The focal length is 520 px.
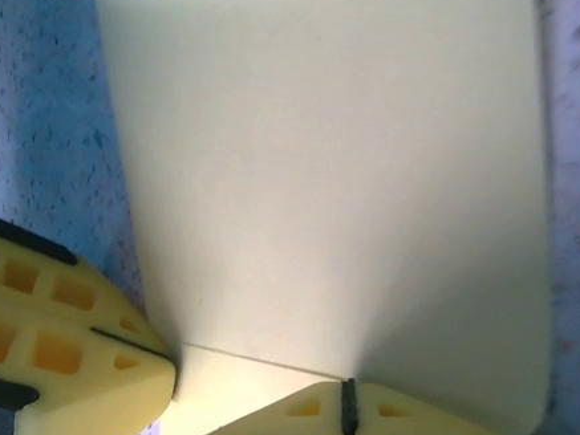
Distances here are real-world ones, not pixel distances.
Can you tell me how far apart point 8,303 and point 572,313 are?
0.107 metres

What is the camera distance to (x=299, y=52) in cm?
9.6

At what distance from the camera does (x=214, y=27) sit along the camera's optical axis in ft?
0.360

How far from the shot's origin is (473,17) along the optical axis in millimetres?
73

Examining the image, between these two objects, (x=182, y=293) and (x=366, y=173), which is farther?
(x=182, y=293)

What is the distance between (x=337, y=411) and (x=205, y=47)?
7.8 cm

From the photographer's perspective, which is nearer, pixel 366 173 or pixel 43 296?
pixel 366 173

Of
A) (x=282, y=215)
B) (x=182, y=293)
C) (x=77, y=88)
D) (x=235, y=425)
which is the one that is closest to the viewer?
(x=235, y=425)

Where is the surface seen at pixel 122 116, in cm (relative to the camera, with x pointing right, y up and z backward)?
(-4.2, 2.6, -13.5)

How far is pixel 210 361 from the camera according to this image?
124 mm

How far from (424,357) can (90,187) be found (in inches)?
4.12

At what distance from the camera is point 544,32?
6.7 centimetres

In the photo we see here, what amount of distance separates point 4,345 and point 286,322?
0.185 ft

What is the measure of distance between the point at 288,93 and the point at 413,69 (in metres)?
0.027

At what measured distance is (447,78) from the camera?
0.253 ft

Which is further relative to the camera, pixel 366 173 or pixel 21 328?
pixel 21 328

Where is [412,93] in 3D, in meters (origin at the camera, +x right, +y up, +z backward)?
(0.020, 0.020, -0.082)

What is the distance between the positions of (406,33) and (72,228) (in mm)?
117

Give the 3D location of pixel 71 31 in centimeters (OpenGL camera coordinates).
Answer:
(-5.9, 5.1, -14.7)

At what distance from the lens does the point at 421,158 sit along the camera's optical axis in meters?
0.082

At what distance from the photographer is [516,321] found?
7.4 cm

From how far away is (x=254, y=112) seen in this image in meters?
0.105

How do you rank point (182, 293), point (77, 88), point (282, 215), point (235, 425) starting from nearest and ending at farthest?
point (235, 425)
point (282, 215)
point (182, 293)
point (77, 88)
